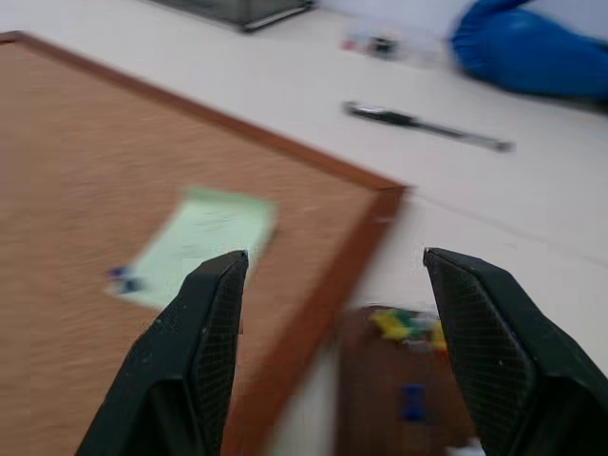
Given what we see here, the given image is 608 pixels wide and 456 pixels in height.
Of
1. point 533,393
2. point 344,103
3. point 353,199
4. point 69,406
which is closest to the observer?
point 533,393

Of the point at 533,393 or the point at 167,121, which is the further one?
the point at 167,121

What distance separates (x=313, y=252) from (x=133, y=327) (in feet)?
0.295

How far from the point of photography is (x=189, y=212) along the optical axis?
198 millimetres

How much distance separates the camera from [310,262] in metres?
0.187

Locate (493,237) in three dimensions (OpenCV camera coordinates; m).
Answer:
(0.123, 0.007, 0.235)

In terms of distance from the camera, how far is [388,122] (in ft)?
1.063

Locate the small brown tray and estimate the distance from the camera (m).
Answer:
[367,381], 0.141 m

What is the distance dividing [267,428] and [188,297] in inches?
3.09

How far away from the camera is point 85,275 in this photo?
0.168m

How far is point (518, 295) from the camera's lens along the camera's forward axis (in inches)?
2.83

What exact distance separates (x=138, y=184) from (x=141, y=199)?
14mm

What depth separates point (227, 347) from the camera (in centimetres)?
7.8

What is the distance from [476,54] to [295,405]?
44.1 cm

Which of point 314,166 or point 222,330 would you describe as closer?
point 222,330

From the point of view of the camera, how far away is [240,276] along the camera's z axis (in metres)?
0.093

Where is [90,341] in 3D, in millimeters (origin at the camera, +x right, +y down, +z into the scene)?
(-82, 45, 146)

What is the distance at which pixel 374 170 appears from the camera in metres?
0.270
